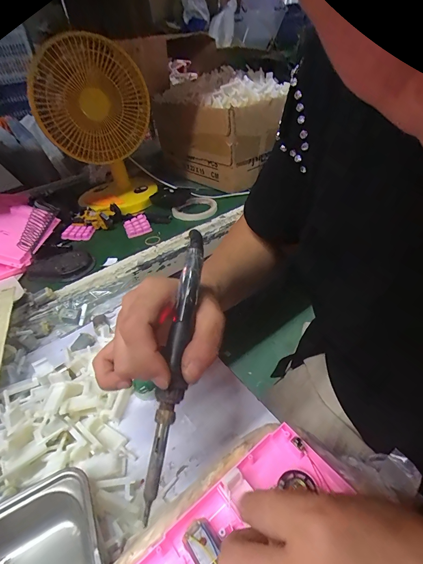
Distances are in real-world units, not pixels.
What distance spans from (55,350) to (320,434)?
34.9cm

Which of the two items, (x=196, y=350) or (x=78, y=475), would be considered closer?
(x=196, y=350)

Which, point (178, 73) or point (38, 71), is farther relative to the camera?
point (178, 73)

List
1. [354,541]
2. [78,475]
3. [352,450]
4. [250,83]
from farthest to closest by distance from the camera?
[250,83] → [352,450] → [78,475] → [354,541]

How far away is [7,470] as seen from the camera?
0.263 metres

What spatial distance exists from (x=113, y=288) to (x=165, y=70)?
5.963 ft

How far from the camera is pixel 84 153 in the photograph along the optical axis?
1.985ft

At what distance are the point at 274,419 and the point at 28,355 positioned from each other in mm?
317

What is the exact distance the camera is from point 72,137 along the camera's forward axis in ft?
1.977

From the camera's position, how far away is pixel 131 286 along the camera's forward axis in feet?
1.591

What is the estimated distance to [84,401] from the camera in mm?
318

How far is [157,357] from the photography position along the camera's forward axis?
18.9cm

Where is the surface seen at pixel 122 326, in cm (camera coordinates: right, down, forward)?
(-5.7, 2.8, 19.4)

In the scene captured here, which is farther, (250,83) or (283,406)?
(250,83)

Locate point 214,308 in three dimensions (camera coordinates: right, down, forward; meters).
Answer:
(0.002, 0.020, 0.231)

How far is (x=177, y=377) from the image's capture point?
19.9 centimetres

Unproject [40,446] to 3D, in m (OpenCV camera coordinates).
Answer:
(-0.158, 0.152, 0.280)

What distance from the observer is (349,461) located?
0.245 m

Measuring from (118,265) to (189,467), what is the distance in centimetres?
33.9

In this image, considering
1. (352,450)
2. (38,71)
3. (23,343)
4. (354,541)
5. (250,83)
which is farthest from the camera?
(250,83)

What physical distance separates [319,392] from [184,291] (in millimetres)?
245

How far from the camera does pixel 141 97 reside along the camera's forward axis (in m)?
0.627

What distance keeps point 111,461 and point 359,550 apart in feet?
0.716
